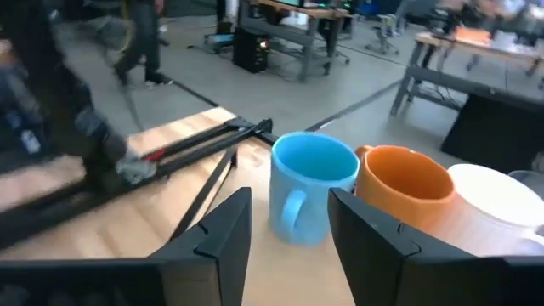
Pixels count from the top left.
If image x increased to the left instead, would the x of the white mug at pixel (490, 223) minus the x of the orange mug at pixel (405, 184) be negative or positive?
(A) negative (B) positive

A

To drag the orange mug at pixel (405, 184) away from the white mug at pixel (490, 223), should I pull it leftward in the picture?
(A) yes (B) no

A

